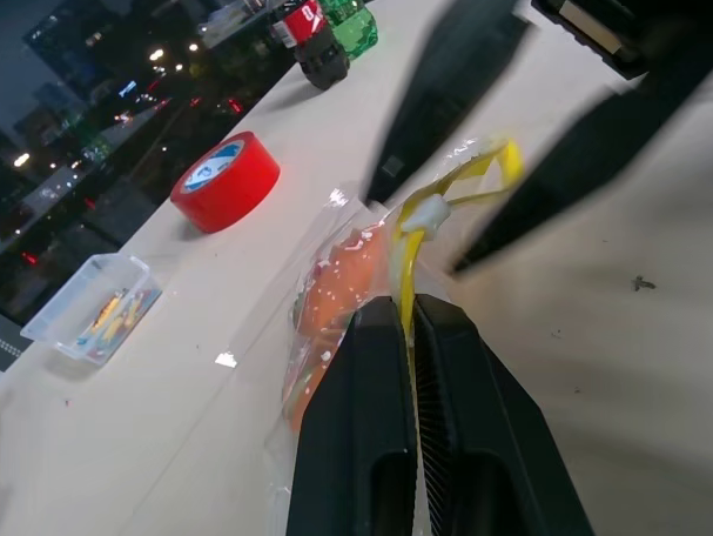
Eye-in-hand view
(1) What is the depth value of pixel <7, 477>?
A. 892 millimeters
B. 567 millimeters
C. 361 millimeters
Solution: C
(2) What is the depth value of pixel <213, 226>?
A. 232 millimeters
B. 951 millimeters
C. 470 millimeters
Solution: C
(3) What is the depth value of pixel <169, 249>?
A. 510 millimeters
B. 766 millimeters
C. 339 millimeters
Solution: A
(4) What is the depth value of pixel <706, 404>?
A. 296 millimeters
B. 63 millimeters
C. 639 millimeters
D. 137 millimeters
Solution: D
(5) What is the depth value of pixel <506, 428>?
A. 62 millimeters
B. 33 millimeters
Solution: A
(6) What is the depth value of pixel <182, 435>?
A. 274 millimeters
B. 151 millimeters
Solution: A
